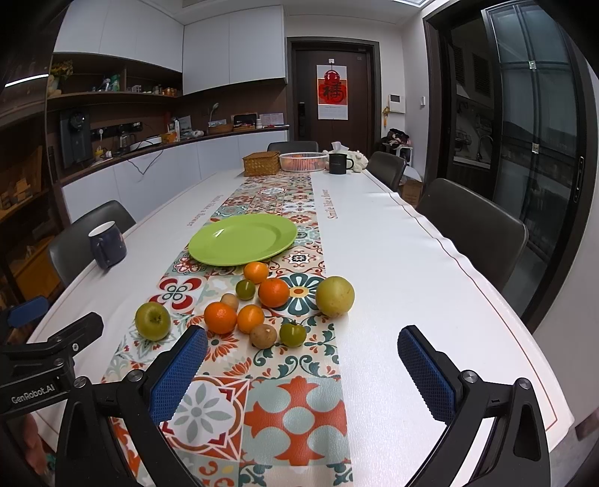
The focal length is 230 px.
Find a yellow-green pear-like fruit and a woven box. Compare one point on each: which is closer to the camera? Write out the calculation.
Yellow-green pear-like fruit: at (335, 296), depth ≈ 26.0 cm
Woven box: at (261, 163), depth ≈ 103.3 cm
Compare the depths: 26.0 < 103.3
Closer: yellow-green pear-like fruit
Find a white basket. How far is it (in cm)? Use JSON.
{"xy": [304, 161], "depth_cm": 105.4}
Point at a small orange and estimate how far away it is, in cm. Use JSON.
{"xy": [257, 272], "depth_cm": 33.3}
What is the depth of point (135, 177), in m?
1.101
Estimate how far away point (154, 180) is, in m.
1.304
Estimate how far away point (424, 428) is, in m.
0.149
